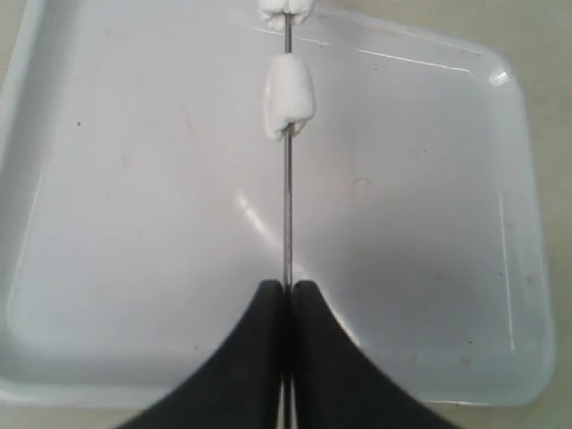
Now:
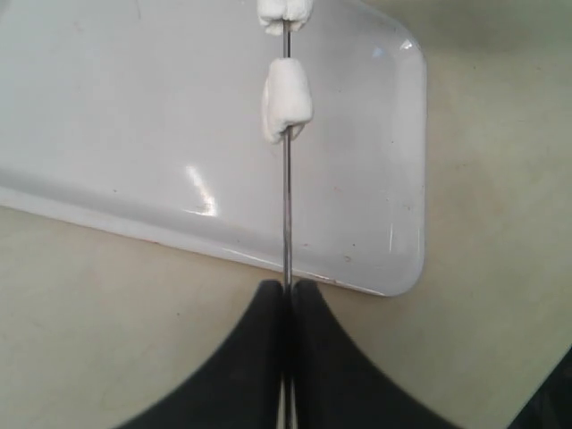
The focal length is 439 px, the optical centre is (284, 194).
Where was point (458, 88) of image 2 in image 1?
[567, 106]
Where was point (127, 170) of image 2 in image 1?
[214, 321]
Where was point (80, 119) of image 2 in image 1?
[156, 272]
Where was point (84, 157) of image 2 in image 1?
[167, 319]
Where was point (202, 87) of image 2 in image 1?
[278, 192]
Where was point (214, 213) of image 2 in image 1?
hidden
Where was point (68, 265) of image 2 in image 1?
out of view
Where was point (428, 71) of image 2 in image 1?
[529, 93]
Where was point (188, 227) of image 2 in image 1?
hidden
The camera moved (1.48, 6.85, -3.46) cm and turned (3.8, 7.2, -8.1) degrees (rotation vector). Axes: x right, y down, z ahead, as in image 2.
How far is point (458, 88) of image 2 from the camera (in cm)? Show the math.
In image 1: (567, 106)
Lens distortion: small
Without the rotation = (567, 106) rotated by (-3.8, -7.2, 8.1) degrees = (499, 175)
Parallax in y = 175 - 88 = 87 px
Pixels from centre = 175 - 194 = -19 px
Depth = (focal length × move down - pixels from centre × move ahead) / parallax = (439 × 6.85 - (-19) × (-3.46)) / 87 = (3007.15 - 65.74) / 87 = 2941.41 / 87 = 33.8 cm
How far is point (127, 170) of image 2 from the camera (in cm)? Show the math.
In image 1: (214, 321)
Lens distortion: small
Without the rotation = (214, 321) rotated by (-3.8, -7.2, 8.1) degrees = (133, 342)
Parallax in y = 342 - 170 = 172 px
Pixels from centre = 342 - 194 = 148 px
Depth = (focal length × move down - pixels from centre × move ahead) / parallax = (439 × 6.85 - 148 × (-3.46)) / 172 = (3007.15 - (-512.08)) / 172 = 3519.23 / 172 = 20.5 cm
